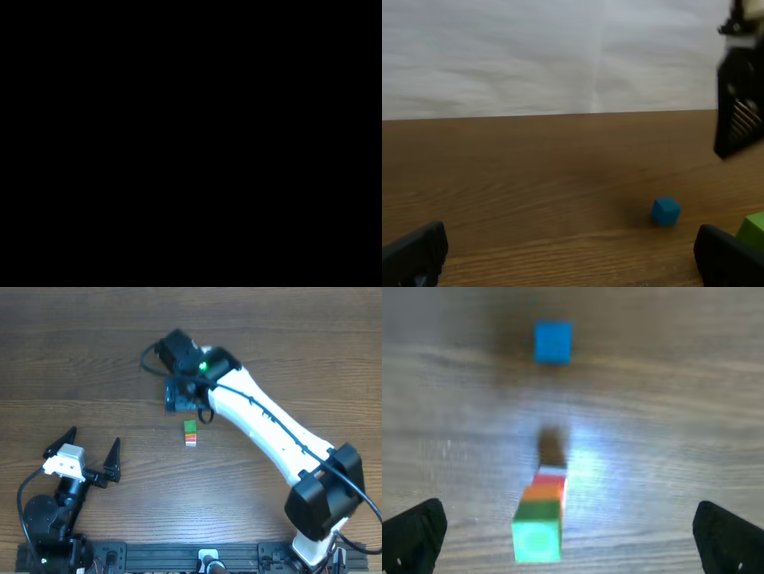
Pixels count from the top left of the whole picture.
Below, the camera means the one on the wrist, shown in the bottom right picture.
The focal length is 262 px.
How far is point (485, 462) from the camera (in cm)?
24.4
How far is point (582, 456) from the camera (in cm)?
24.1
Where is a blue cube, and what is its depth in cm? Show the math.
Pixel: (552, 341)
Endpoints: (534, 342), (571, 342)
Apparent span = 571 - 534 = 37 px
True span ≈ 2.9 cm
Depth = focal length · true span / apparent span = 262 · 2.9 / 37 = 20.5 cm
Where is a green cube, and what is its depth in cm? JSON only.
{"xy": [538, 534], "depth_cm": 15.4}
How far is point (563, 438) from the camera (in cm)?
23.8
